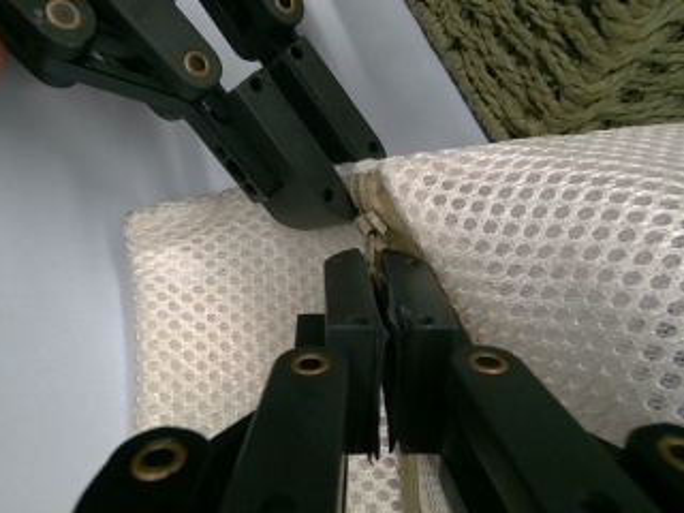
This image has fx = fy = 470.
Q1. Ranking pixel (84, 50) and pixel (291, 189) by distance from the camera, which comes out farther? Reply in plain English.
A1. In this photo, of pixel (84, 50) and pixel (291, 189), the more distant one is pixel (291, 189).

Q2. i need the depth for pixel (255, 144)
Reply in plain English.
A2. The camera is separated from pixel (255, 144) by 3.8 inches.

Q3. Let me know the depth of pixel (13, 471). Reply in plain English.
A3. By my estimate, pixel (13, 471) is 4.4 inches from the camera.

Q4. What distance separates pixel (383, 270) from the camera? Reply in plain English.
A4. In camera coordinates, pixel (383, 270) has a depth of 3.4 inches.

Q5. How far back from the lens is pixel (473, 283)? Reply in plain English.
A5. The image puts pixel (473, 283) at a depth of 3.3 inches.

